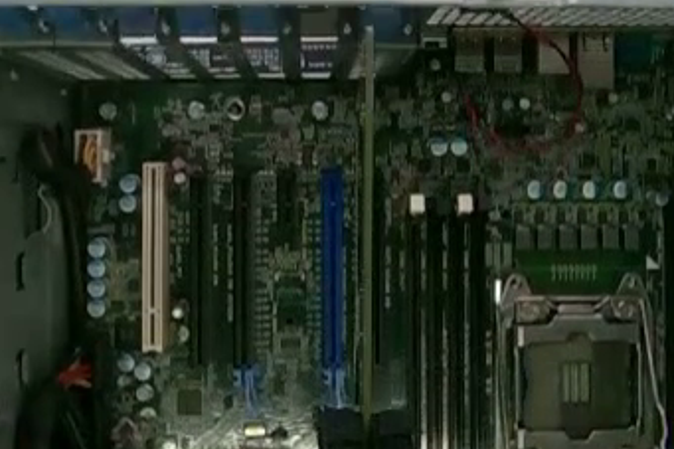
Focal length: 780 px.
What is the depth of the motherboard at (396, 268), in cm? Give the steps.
Physical span ≈ 27.5 cm
Edge pixels: (87, 278), (666, 261)
Span in the image = √((666 − 87)² + (278 − 261)²) = 579 px
Depth = focal length × physical span ÷ span in the image = 780 × 27.5 ÷ 579 = 37.0 cm
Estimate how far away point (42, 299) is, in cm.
33.1
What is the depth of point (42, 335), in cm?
33.0
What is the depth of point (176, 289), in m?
0.367
